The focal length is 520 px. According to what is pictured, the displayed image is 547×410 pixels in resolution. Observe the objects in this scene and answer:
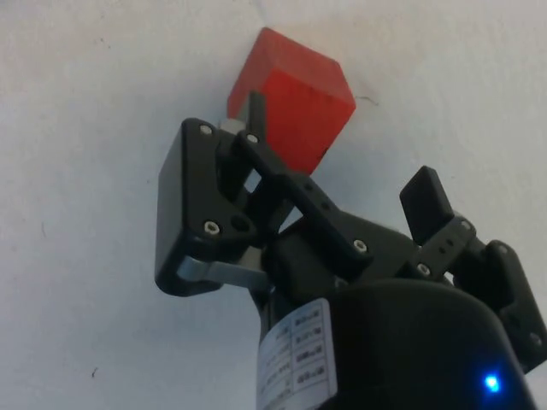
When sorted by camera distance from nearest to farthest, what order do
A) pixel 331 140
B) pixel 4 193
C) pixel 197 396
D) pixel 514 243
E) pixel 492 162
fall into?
pixel 331 140
pixel 4 193
pixel 492 162
pixel 514 243
pixel 197 396

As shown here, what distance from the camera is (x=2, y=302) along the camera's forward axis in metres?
0.39

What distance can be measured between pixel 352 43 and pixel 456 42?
2.37 inches

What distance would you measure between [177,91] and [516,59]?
19.9 cm

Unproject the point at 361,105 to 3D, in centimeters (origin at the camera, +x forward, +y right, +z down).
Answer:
(31.7, 5.3, -6.6)

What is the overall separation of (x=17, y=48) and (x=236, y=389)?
361 millimetres

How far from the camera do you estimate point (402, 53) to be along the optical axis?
298 mm

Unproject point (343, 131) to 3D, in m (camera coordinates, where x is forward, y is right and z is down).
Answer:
(0.328, 0.043, -0.052)

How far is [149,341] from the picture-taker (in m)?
0.45

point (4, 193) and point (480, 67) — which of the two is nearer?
point (480, 67)

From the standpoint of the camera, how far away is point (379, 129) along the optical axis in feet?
1.08

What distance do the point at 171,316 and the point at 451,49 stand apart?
287mm

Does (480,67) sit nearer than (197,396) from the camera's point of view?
Yes

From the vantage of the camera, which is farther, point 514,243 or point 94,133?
point 514,243

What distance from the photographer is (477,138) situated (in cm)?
34.3

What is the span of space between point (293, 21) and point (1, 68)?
0.16 meters

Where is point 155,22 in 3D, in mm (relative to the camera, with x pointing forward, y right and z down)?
(270, -62, -99)

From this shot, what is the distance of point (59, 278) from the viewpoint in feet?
1.26

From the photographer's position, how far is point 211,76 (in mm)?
293

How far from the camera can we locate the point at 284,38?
0.913 ft

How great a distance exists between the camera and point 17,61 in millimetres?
276

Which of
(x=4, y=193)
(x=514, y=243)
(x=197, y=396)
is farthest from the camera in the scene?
(x=197, y=396)

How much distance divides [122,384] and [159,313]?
0.11m
